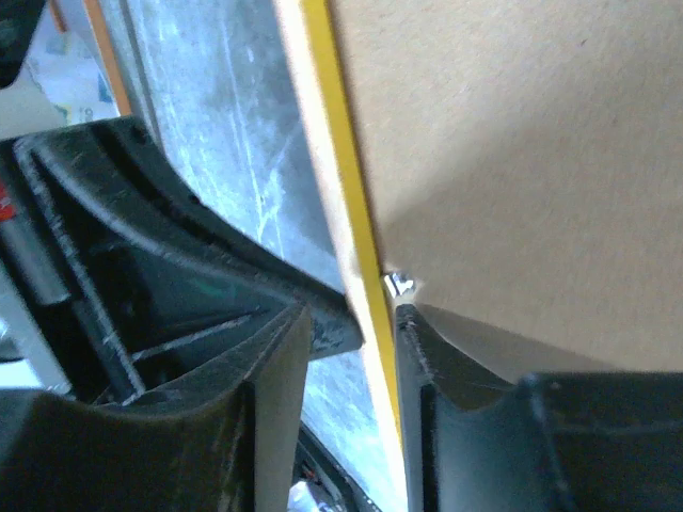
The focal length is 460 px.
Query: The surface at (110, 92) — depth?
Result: Approximately 0.397 meters.
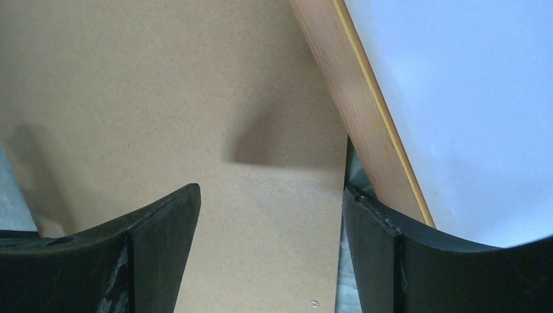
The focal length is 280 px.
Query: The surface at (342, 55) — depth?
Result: Approximately 0.109 meters.
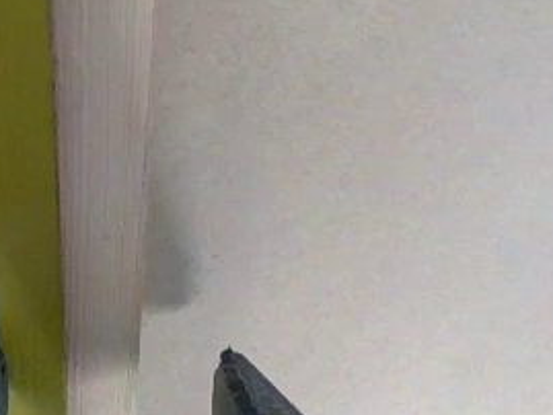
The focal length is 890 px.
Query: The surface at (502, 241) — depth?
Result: Approximately 0.247 meters.
